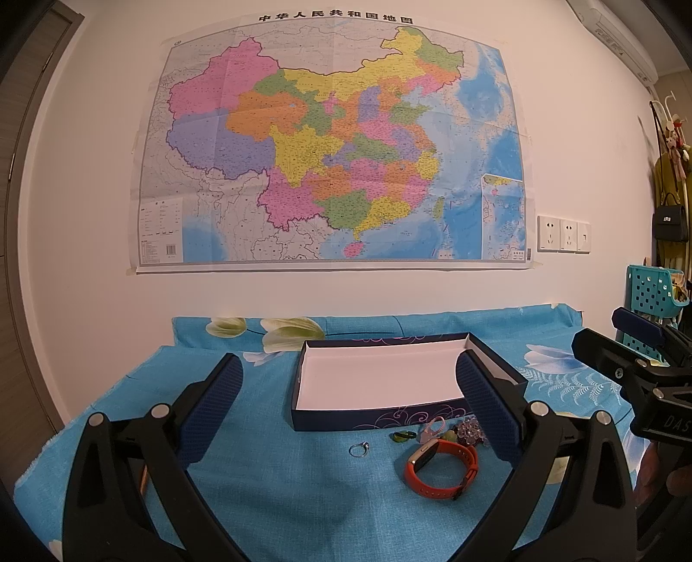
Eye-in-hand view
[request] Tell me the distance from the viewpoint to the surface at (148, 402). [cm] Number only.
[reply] 24.8
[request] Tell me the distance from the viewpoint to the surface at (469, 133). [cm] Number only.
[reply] 47.4
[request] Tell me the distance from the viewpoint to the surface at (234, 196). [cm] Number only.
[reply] 47.0
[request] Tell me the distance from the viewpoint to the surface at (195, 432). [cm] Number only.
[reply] 6.3
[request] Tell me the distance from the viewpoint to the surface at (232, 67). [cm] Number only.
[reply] 41.4
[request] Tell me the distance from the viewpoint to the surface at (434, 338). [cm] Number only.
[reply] 44.2
